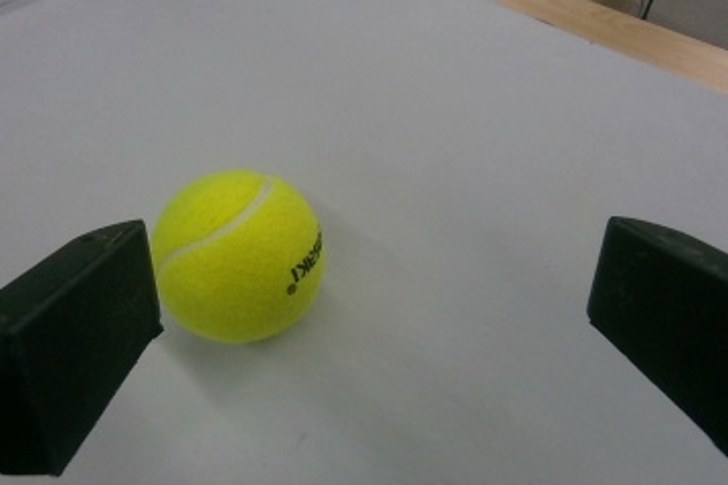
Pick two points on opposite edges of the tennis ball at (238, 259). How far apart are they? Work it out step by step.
Real size ≈ 6.2 cm
Endpoints: (238, 170), (238, 342)
Size in the image = 342 − 170 = 172 px
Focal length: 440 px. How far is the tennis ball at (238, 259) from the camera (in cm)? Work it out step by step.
Depth = focal length × real size / size in the image = 440 × 6.2 / 172 = 15.9 cm
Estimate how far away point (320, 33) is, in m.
0.32
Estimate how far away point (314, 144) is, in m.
0.26
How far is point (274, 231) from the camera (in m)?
0.15
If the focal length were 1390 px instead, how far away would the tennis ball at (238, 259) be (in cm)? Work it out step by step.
Depth = focal length × real size / size in the image = 1390 × 6.2 / 172 = 50.1 cm
